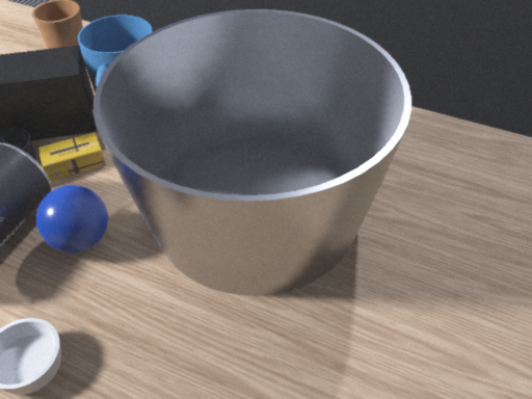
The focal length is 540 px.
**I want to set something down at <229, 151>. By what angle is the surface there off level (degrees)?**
0

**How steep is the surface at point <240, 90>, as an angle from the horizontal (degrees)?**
80

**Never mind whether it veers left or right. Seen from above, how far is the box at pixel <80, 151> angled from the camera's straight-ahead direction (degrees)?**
66

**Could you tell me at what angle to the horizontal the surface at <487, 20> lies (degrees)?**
90

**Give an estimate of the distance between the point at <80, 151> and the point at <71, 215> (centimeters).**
11.5

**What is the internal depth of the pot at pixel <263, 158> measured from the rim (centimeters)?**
12.8

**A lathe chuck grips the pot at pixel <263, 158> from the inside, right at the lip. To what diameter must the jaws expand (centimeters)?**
22.0

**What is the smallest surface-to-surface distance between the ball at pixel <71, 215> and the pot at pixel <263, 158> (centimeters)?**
2.9

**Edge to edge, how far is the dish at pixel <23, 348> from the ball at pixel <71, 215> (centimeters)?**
6.1

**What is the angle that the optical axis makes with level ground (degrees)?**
47

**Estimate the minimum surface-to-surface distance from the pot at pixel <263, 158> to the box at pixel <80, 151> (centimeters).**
6.4

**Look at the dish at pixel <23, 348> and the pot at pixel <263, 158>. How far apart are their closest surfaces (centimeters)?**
9.8

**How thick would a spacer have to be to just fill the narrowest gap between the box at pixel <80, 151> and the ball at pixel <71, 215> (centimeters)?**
5.7

